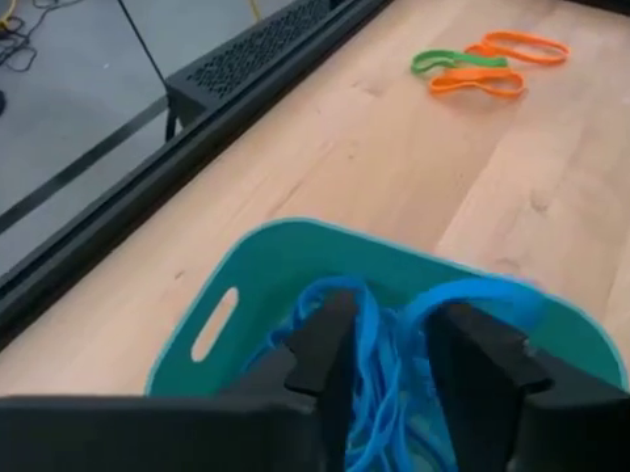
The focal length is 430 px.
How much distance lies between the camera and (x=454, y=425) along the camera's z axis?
8.0cm

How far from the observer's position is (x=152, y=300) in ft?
0.772

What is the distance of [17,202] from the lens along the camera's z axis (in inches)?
57.79

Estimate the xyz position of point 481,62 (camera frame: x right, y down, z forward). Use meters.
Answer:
(0.131, -0.138, 0.326)

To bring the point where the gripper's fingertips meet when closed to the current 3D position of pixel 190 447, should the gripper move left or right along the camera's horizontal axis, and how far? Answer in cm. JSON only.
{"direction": "left", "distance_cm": 2.9}

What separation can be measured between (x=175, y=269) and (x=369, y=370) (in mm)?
131

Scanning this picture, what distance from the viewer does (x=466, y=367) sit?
74mm

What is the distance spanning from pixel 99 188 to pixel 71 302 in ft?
4.537

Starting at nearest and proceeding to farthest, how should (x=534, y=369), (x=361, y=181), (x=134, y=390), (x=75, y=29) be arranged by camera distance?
(x=534, y=369) → (x=134, y=390) → (x=361, y=181) → (x=75, y=29)

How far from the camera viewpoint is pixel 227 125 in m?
0.293

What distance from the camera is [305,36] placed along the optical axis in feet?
1.134

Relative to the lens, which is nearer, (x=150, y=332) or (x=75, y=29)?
(x=150, y=332)

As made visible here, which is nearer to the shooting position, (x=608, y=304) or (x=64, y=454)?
(x=64, y=454)

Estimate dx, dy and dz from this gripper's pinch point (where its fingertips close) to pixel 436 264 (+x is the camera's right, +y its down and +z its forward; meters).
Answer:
(0.030, -0.009, 0.059)

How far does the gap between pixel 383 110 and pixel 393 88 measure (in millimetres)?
28

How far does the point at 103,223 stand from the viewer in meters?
0.244

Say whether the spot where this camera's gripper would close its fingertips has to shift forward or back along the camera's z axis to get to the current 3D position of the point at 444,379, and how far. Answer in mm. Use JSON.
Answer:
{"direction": "back", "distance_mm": 22}

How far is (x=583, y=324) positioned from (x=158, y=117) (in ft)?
5.707

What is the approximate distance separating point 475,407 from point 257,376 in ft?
0.124

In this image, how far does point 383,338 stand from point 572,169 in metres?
0.191

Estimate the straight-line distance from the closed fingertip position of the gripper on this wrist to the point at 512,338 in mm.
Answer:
39

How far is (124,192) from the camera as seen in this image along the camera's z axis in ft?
0.854

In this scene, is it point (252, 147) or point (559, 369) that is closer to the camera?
point (559, 369)

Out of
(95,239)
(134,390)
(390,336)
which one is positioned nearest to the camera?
(390,336)

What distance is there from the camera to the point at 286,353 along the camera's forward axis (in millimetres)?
70

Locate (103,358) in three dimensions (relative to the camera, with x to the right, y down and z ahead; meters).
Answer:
(-0.105, 0.061, 0.219)

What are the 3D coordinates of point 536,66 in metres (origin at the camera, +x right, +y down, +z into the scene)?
(0.181, -0.140, 0.334)
